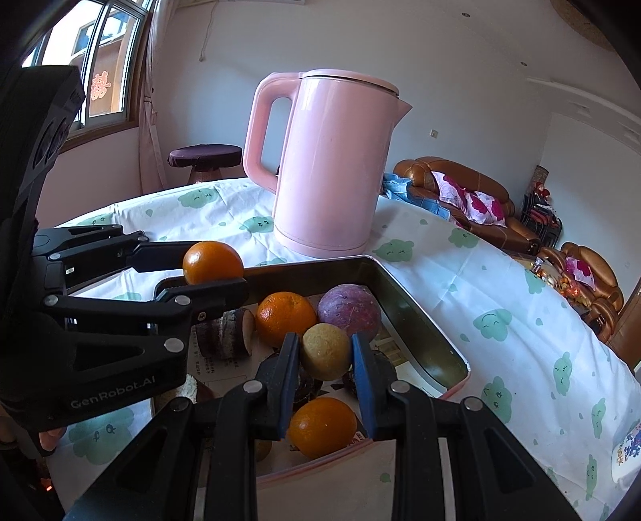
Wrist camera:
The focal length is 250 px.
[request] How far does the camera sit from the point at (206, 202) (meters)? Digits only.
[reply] 0.343
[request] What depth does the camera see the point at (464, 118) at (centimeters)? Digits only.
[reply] 215.1
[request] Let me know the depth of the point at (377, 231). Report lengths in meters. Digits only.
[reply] 0.373
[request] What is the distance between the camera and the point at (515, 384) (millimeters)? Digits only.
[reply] 185
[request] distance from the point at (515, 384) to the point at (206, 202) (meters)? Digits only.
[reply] 0.481
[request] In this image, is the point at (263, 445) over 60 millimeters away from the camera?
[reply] yes
